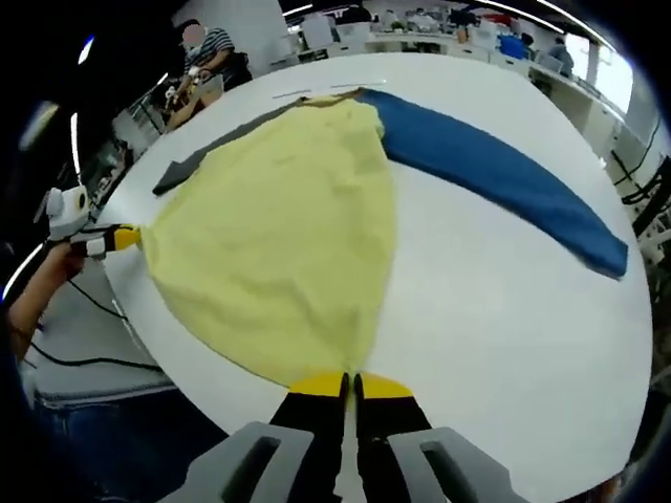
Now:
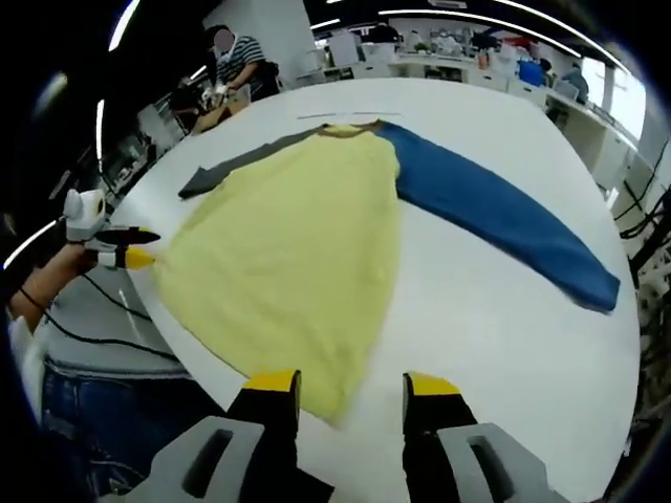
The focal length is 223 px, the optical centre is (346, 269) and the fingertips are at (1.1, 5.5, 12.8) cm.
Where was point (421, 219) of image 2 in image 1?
[415, 178]
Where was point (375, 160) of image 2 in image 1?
[359, 125]
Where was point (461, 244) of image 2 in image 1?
[460, 202]
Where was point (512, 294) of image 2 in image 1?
[521, 257]
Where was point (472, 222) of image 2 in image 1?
[469, 180]
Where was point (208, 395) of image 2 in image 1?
[191, 402]
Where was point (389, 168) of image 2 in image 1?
[374, 131]
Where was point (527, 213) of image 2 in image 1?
[525, 171]
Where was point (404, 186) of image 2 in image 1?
[393, 147]
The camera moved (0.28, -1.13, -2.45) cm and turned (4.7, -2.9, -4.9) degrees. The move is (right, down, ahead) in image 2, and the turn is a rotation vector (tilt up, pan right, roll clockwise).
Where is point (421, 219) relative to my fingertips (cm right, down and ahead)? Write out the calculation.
Same point in image 1: (415, 178)
Lens distortion: too large to triangulate
Depth by eye ≈ 21.1 cm
Right of the camera ≈ 7.5 cm
Down from the camera ≈ -5.0 cm
Offset = (right, down, depth) − fingertips = (7.5, -5.0, 21.1) − (1.1, 5.5, 12.8) = (6.4, -10.5, 8.3) cm
Would closing now pinch that exact spot? no
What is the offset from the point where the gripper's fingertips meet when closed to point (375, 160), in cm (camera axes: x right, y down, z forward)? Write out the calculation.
Same point in image 1: (359, 125)
Lens distortion: too large to triangulate
Depth by eye ≈ 27.5 cm
Right of the camera ≈ 3.9 cm
Down from the camera ≈ -14.8 cm
Offset = (right, down, depth) − fingertips = (3.9, -14.8, 27.5) − (1.1, 5.5, 12.8) = (2.8, -20.3, 14.7) cm
Would closing now pinch that exact spot? no
